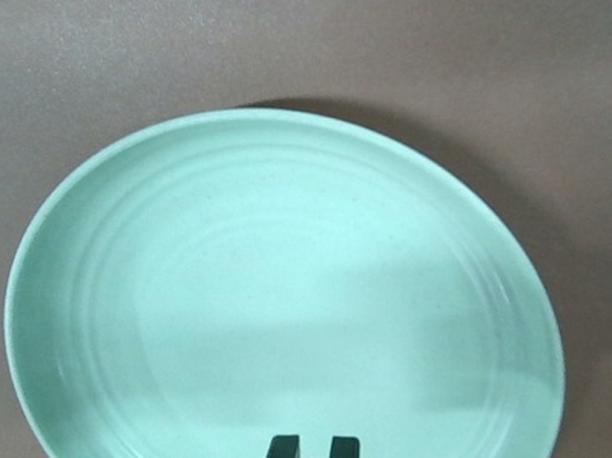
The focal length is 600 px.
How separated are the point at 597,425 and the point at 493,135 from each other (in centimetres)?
12.4

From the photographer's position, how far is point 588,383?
216 millimetres

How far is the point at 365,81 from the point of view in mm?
194

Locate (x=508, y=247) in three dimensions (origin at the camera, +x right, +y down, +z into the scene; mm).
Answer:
(61, 6, 176)

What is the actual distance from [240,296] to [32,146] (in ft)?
0.302

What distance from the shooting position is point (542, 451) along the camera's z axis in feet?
0.644

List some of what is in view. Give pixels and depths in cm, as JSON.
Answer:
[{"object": "mint green plate", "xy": [284, 322], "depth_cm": 22.3}]

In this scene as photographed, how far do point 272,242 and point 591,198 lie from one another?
0.110 meters

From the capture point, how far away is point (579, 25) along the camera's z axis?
0.581 ft

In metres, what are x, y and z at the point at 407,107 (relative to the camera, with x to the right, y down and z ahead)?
(0.033, -0.039, 0.194)

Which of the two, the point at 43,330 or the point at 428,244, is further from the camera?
the point at 43,330

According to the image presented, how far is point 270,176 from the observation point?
0.667 feet

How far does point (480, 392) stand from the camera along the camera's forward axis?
8.51 inches

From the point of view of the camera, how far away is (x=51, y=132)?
8.70 inches

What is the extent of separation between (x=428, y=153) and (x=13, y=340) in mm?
162

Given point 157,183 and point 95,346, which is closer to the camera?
point 157,183

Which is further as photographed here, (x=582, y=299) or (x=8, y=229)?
(x=8, y=229)

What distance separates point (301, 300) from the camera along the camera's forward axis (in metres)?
0.219
